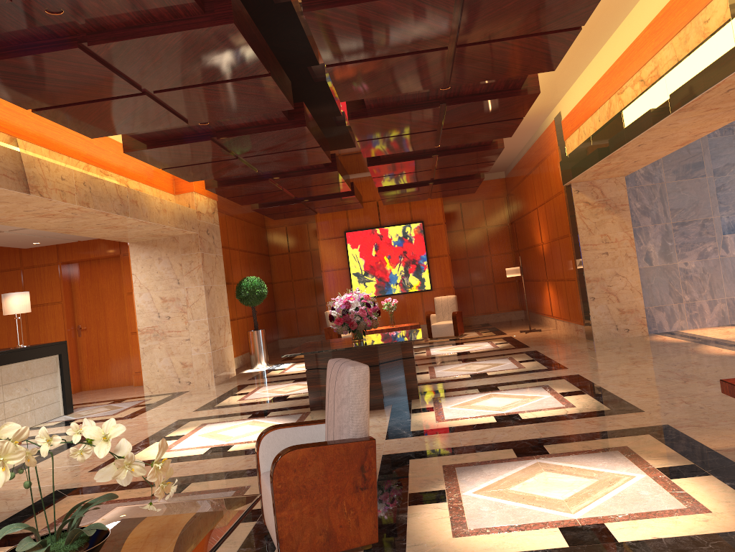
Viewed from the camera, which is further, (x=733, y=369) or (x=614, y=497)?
(x=733, y=369)

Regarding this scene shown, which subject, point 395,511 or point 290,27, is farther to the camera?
point 290,27

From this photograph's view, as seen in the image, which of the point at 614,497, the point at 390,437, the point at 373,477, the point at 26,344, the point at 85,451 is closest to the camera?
the point at 85,451

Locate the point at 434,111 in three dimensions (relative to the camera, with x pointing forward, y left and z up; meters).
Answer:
(7.27, -0.77, 1.59)

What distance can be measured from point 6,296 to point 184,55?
6502mm

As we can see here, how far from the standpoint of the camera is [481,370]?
9.16 metres

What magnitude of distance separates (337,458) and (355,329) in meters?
4.40

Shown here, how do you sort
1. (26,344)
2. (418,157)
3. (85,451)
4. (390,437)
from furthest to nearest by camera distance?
1. (26,344)
2. (418,157)
3. (390,437)
4. (85,451)

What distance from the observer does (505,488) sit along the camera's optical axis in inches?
159

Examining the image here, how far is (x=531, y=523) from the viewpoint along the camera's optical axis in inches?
135

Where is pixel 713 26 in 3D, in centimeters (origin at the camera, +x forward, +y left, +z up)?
(558, -304, 196)

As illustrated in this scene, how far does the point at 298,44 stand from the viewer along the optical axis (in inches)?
279

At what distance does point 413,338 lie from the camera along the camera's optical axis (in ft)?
23.5

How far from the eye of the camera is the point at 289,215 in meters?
14.9

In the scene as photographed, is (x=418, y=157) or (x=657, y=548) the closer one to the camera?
(x=657, y=548)

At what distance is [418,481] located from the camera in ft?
14.5

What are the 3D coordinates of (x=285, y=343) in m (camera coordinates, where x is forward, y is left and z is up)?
(18.22, 2.35, -2.67)

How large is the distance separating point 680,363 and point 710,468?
13.6 feet

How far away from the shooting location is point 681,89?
614cm

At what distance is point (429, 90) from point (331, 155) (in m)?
3.59

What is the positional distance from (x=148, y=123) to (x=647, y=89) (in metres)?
5.32

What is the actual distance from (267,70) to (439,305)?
10589 millimetres

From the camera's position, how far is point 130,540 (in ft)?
8.31
